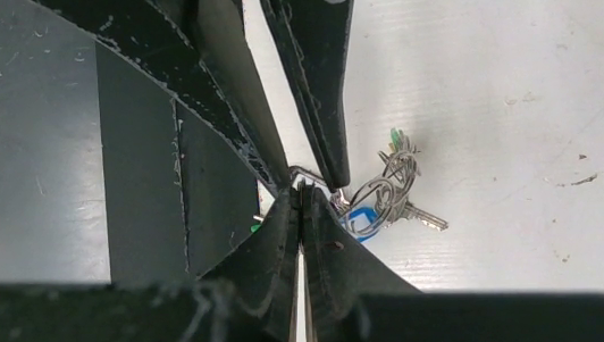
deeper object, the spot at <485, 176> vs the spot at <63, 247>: spot at <63, 247>
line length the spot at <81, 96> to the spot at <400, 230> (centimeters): 28
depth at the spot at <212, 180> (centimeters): 38
